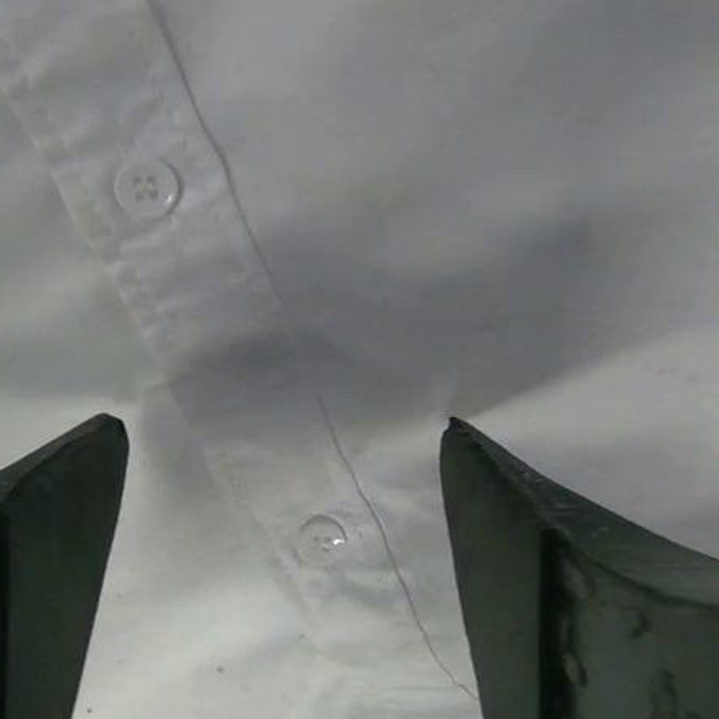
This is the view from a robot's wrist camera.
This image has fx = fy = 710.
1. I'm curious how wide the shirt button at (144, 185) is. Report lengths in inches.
approx. 0.5 in
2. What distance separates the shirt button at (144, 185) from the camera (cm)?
approx. 13.0 cm
